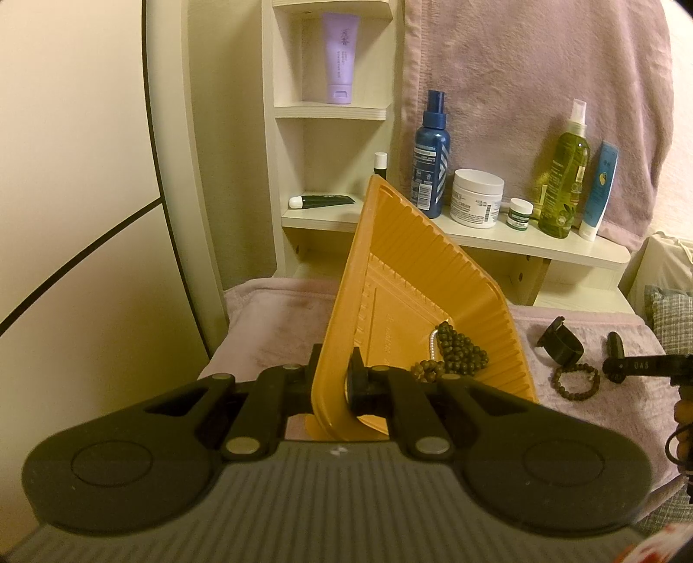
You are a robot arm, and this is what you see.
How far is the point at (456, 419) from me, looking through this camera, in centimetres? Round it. Approximately 7 centimetres.
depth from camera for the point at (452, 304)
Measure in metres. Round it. The camera is 0.36 metres from the point at (452, 304).
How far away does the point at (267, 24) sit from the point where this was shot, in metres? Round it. The camera is 0.25 metres from the point at (267, 24).
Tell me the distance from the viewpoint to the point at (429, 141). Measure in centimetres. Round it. 33 centimetres.
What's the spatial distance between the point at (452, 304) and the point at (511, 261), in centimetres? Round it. Around 14 centimetres.
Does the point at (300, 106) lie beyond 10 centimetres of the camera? yep
